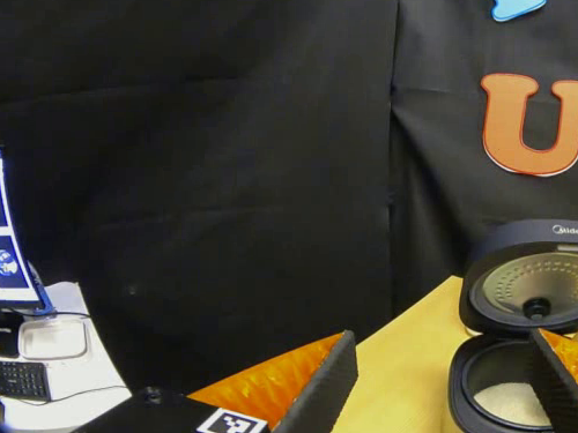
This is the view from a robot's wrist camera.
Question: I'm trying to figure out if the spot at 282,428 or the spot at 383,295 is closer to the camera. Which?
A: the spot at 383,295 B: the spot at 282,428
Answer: B: the spot at 282,428

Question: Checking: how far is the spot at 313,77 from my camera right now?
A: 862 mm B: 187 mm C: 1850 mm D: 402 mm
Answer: A: 862 mm

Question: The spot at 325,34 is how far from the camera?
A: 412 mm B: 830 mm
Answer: B: 830 mm

